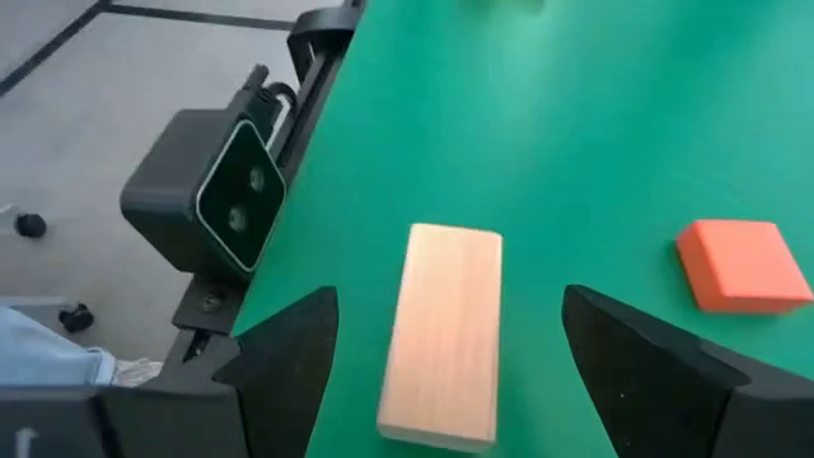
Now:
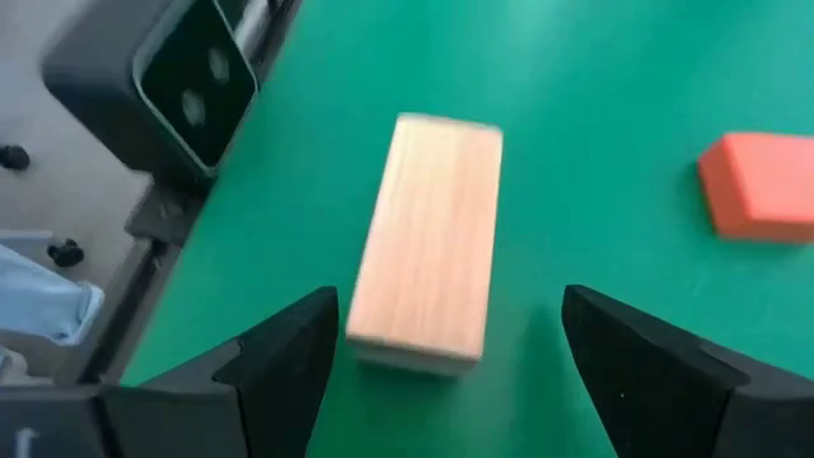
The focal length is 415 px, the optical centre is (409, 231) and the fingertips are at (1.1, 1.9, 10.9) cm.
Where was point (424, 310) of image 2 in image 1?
[443, 397]
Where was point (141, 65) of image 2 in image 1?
[200, 192]
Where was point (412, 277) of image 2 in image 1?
[431, 366]
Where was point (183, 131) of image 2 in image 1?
[229, 241]
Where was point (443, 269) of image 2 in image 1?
[457, 359]
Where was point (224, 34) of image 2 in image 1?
[263, 154]
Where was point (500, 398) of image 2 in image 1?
out of view
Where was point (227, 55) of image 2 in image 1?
[262, 169]
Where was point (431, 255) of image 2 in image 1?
[447, 343]
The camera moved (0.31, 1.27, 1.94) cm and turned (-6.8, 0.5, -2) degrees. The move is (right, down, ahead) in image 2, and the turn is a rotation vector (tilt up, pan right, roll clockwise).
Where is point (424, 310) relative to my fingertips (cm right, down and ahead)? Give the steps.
In image 1: (443, 397)
Lens distortion: small
With the camera's turn undone = (443, 397) rotated by (6.8, -0.5, 2) degrees = (433, 343)
Parallax in y = 343 - 310 = 33 px
Pixels from centre = 343 - 231 = 112 px
Depth = (focal length * move down - pixels from centre * move ahead) / parallax = (415 * 1.27 - 112 * 1.94) / 33 = (527.05 - 217.28) / 33 = 309.77 / 33 = 9.4 cm
Right of the camera = (x - centre x) * depth / focal length = (424 - 409) * 9.4 / 415 = 0.3 cm
Down from the camera = (y - centre y) * depth / focal length = (310 - 231) * 9.4 / 415 = 1.8 cm
Offset = (right, down, depth) - fingertips = (0.3, 1.8, 9.4) - (1.1, 1.9, 10.9) = (-0.8, -0.1, -1.5) cm
Would closing now pinch that exact spot? yes
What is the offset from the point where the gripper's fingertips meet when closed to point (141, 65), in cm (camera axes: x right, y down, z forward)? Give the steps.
In image 1: (200, 192)
Lens distortion: small
With the camera's turn undone = (200, 192) rotated by (6.8, -0.5, 2) degrees = (194, 134)
Parallax in y = 134 - 65 = 69 px
Pixels from centre = 134 - 231 = -97 px
Depth = (focal length * move down - pixels from centre * move ahead) / parallax = (415 * 1.27 - (-97) * 1.94) / 69 = (527.05 - (-188.18)) / 69 = 715.23 / 69 = 10.4 cm
Right of the camera = (x - centre x) * depth / focal length = (141 - 409) * 10.4 / 415 = -6.7 cm
Down from the camera = (y - centre y) * depth / focal length = (65 - 231) * 10.4 / 415 = -4.2 cm
Offset = (right, down, depth) - fingertips = (-6.7, -4.2, 10.4) - (1.1, 1.9, 10.9) = (-7.8, -6.1, -0.5) cm
Would closing now pinch that exact spot? no
